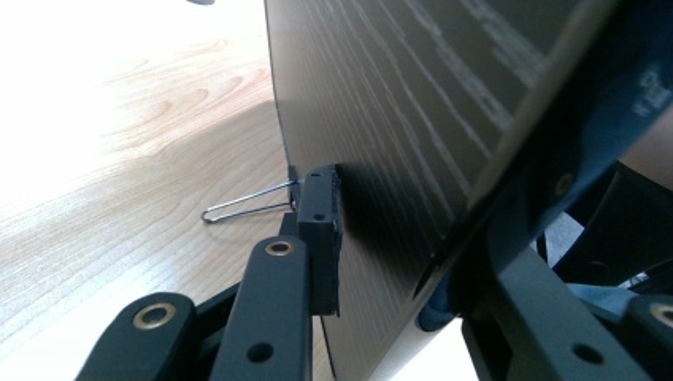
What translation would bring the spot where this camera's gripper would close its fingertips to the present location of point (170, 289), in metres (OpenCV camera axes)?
(-0.112, 0.059, 0.098)

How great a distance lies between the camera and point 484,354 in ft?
0.223

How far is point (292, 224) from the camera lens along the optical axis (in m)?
0.100

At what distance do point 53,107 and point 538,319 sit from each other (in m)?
0.340

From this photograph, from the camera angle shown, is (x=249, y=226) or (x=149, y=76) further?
(x=149, y=76)

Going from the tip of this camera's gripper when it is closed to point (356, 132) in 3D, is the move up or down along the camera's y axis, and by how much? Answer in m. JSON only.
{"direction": "up", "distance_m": 0.018}

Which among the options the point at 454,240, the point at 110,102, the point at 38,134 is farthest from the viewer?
the point at 110,102

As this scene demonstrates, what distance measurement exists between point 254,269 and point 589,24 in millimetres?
63

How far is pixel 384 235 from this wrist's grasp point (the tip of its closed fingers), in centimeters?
3.0

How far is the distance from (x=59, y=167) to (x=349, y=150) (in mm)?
236

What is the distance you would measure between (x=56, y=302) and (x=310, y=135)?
16.5 centimetres

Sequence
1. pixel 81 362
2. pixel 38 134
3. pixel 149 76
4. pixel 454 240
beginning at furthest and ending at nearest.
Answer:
pixel 149 76, pixel 38 134, pixel 81 362, pixel 454 240

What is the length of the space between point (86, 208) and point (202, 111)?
13.5 cm

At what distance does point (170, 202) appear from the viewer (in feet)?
0.819

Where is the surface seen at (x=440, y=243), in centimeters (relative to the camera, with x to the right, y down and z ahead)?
(1.8, 0.9, 6.0)

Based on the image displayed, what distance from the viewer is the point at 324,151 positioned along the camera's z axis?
0.526 feet

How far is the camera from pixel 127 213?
0.763 ft

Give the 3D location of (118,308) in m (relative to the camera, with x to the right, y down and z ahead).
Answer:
(-0.124, 0.067, 0.194)

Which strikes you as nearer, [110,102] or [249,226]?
[249,226]

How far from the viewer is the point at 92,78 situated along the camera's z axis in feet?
0.979

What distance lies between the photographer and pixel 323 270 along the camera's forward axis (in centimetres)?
8.5

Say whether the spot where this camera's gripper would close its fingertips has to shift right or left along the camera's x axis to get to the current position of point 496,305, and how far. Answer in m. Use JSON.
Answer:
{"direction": "right", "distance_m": 0.019}

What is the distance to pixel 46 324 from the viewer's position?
179mm

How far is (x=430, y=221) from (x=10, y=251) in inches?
9.54

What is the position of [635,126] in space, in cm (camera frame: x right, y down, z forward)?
(3.7, -0.8, 4.2)

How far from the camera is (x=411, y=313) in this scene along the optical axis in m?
0.075
